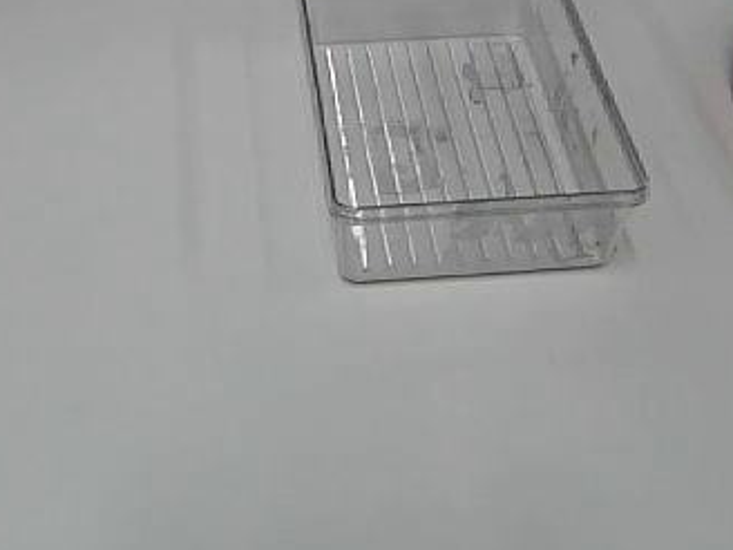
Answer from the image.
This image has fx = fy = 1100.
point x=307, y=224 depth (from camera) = 508 mm
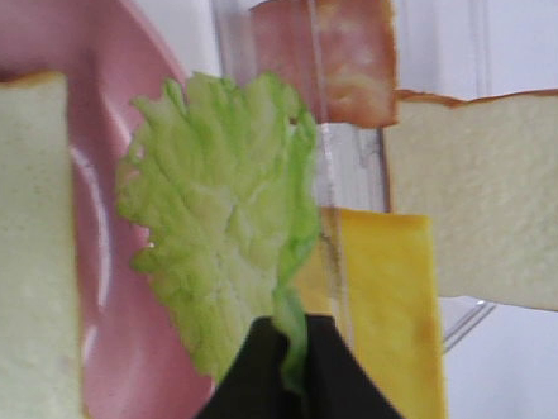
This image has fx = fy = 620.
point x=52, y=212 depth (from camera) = 162 mm
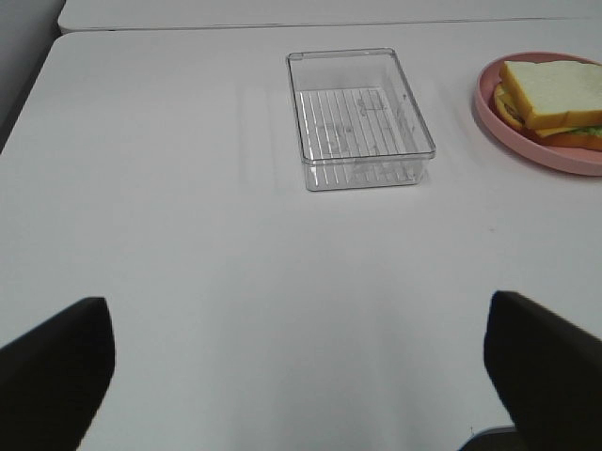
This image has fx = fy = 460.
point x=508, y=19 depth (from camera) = 722 mm
